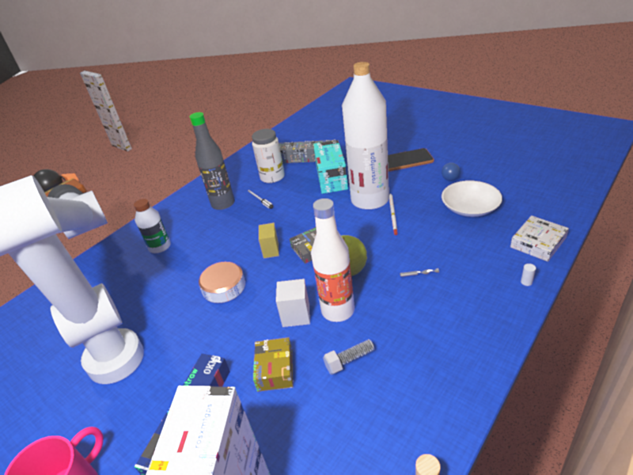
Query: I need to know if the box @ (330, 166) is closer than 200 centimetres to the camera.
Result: Yes
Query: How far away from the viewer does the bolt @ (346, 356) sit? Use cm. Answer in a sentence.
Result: Its depth is about 74.7 centimetres.
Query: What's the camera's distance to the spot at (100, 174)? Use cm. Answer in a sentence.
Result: It's 269.2 centimetres away.
